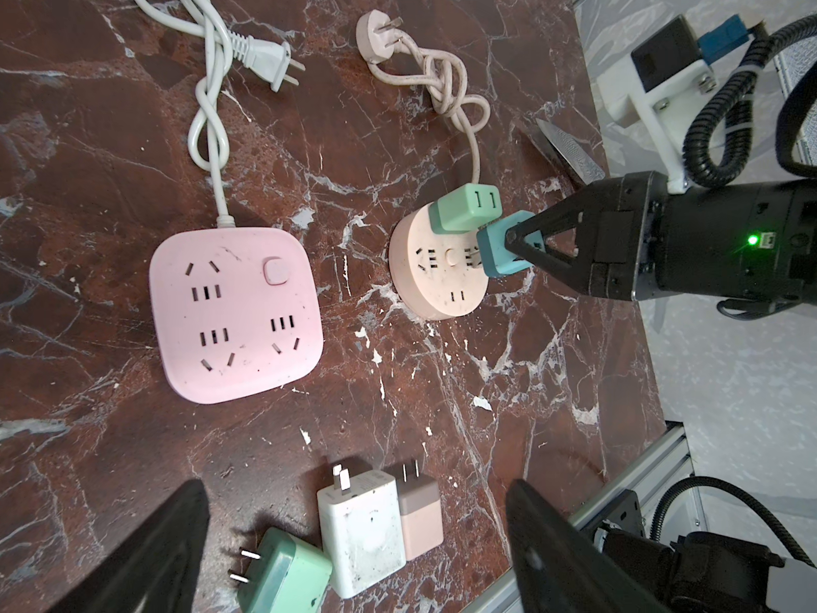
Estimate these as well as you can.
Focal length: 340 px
Sideways direction for the plug @ [490, 253] to reach alignment with the gripper, in image terms: left.
Which way the plug @ [490, 253] moves to reach the pink strip @ [236, 312], left or right in the image: left.
In the frame, the pink strip @ [236, 312] relative to the round strip @ [434, 289] is on the left.
